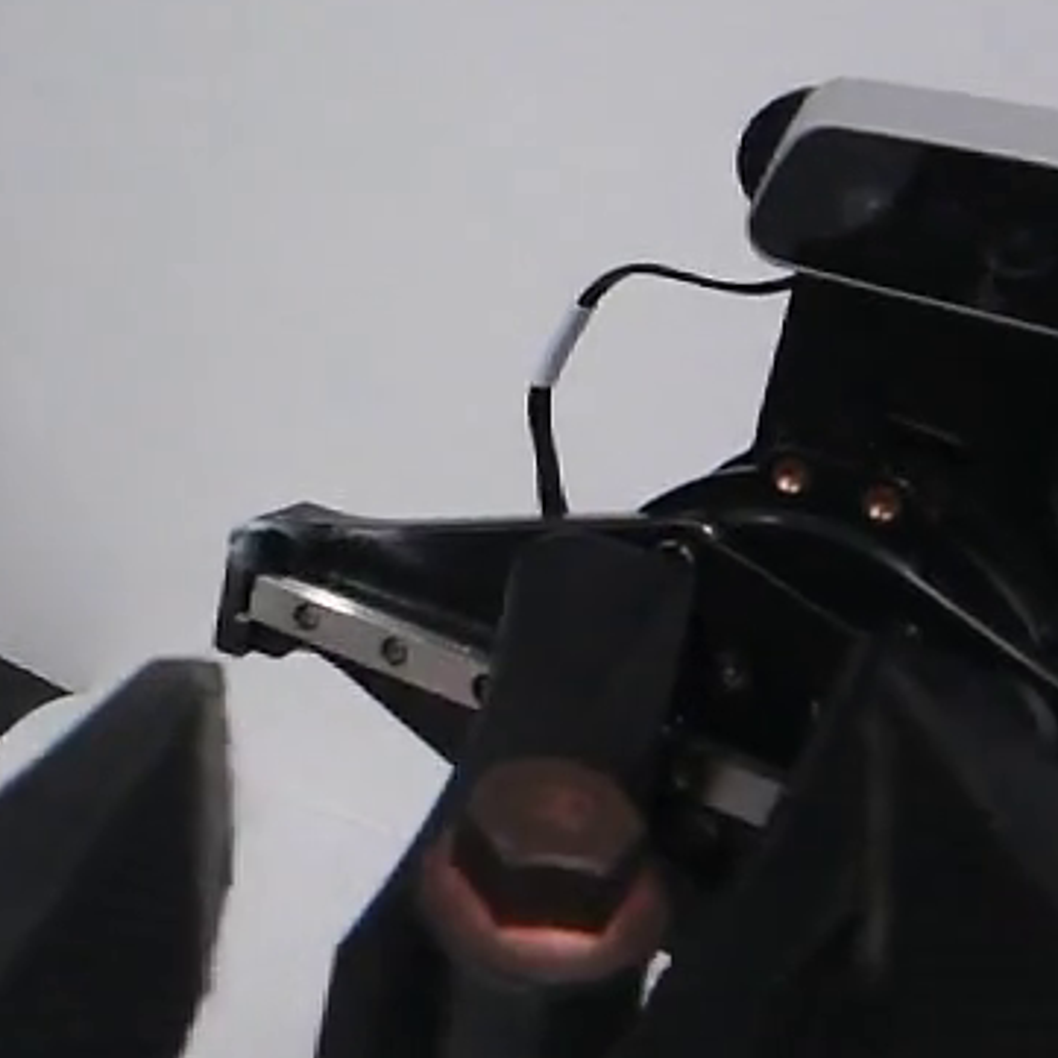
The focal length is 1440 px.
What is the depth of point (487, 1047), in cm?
13.0
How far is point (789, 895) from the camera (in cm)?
12.4
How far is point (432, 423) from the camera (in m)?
0.747
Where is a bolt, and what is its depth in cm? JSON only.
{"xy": [549, 836], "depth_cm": 13.1}
